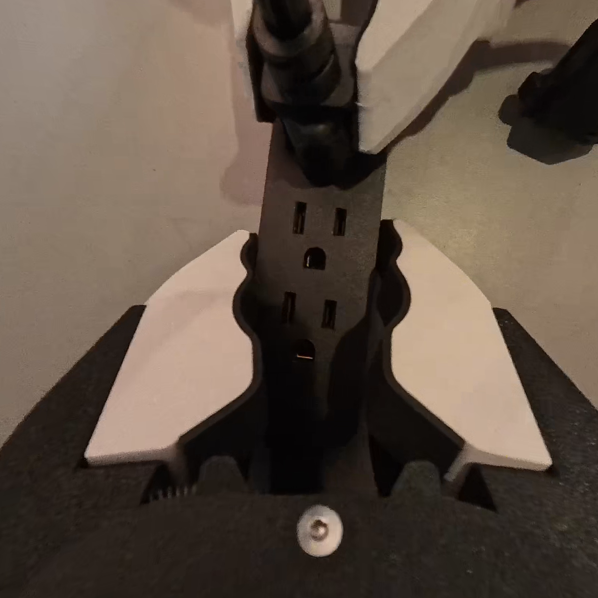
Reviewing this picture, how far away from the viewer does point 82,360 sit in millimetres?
82

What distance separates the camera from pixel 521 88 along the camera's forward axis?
0.426 ft

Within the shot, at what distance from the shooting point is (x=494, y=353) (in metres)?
0.079

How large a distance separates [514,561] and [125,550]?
0.047 metres

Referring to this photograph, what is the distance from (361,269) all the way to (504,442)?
6.3 cm

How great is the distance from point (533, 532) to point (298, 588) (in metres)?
0.033

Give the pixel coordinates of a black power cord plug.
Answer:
(301,77)

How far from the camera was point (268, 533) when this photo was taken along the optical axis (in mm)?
53

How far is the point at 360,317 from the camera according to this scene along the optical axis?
4.60 inches

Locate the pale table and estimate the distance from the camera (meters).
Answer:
(13,147), 0.158 meters

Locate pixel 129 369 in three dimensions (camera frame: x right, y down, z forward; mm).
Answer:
(-32, 13, 80)

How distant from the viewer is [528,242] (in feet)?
0.438

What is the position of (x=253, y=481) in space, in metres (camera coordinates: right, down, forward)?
(-0.014, 0.062, 0.144)

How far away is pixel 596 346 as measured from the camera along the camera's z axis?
13.1 centimetres

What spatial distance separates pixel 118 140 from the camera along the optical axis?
0.153m

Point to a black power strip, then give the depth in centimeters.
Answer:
(314, 262), 12.3 centimeters
